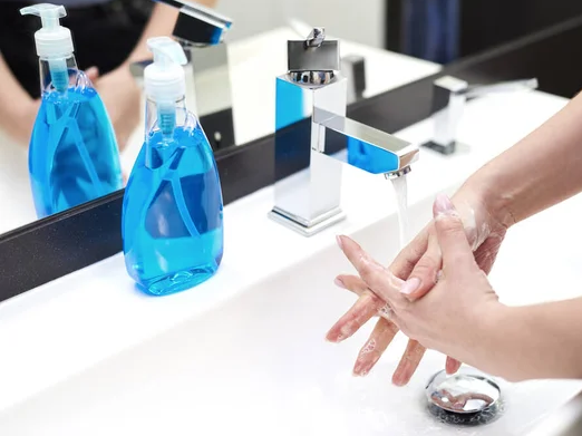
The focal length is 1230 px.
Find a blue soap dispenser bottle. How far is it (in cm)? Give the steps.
Location: (171, 186)
Edge pixels: (166, 37), (173, 291)
Size in pixels = √((173 - 166)² + (291 - 37)²) = 254 px
Physical size ≈ 20.1 cm
Distance = focal length · physical size / size in pixels = 1230 · 20.1 / 254 = 97.3 cm
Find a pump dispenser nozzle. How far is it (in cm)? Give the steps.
Location: (165, 78)
Edge pixels: (165, 37), (167, 132)
Size in pixels = √((167 - 165)² + (132 - 37)²) = 95 px
Physical size ≈ 7.2 cm
Distance = focal length · physical size / size in pixels = 1230 · 7.2 / 95 = 93.2 cm
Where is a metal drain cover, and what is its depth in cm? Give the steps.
Location: (463, 397)
Edge pixels: (426, 393), (498, 401)
Size in pixels = √((498 - 426)² + (401 - 393)²) = 72 px
Physical size ≈ 6.1 cm
Distance = focal length · physical size / size in pixels = 1230 · 6.1 / 72 = 104.2 cm
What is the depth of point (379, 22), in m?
1.365
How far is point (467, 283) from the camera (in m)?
0.910
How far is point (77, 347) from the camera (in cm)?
94.7
